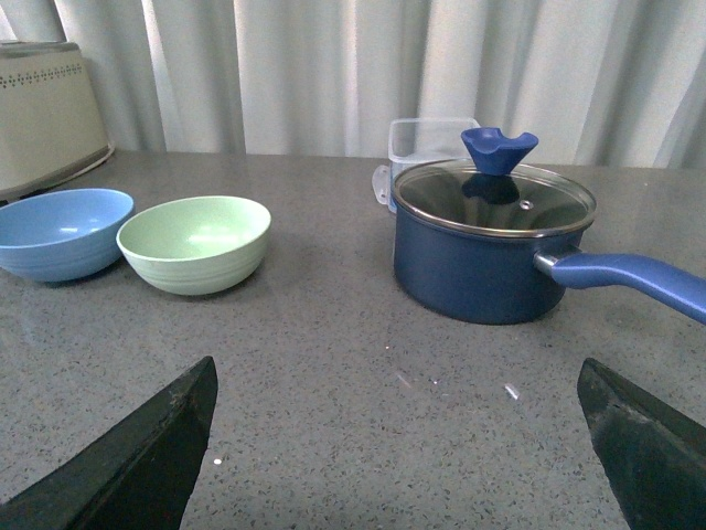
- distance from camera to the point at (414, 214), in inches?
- 14 in.
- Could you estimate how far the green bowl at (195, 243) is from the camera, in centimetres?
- 46 cm.
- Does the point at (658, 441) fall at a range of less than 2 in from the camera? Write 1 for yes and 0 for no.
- 0
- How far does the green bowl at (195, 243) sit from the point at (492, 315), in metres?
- 0.30 m.
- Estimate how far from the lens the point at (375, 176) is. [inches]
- 26 in.
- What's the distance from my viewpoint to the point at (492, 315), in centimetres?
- 35 cm.
